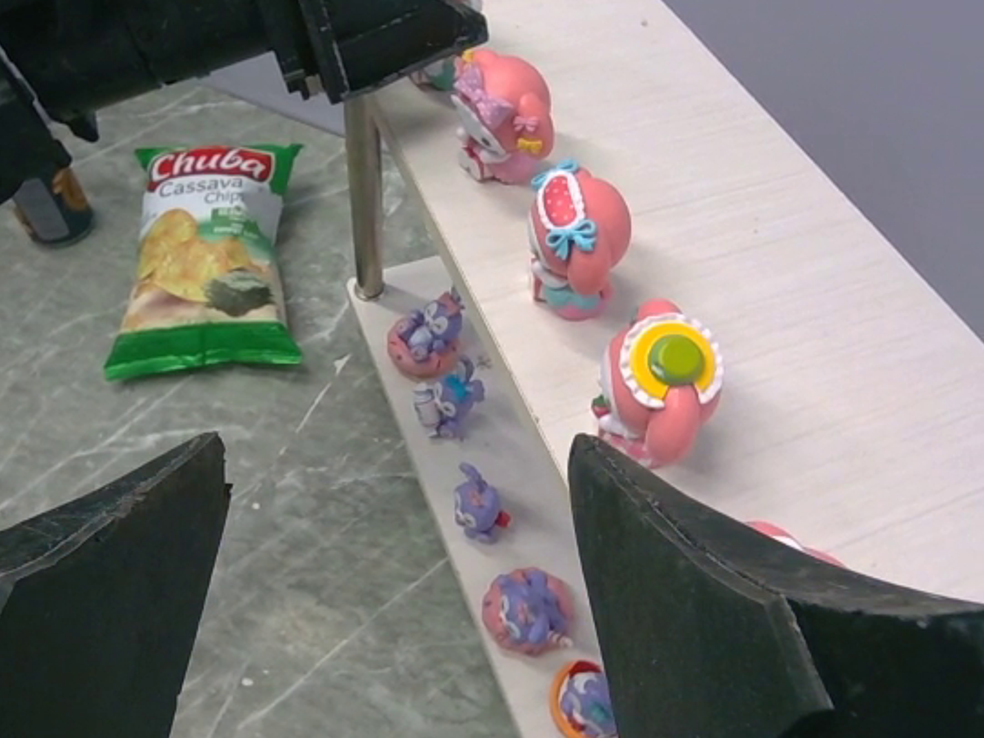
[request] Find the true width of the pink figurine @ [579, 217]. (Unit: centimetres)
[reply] ~3.8 centimetres
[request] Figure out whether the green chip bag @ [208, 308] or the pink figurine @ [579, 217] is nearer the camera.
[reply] the pink figurine
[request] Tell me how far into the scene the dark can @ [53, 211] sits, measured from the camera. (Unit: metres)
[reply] ~0.738 metres
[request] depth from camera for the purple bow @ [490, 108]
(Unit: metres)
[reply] ~0.300 metres
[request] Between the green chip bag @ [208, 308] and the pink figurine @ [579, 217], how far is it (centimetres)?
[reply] ~46.7 centimetres
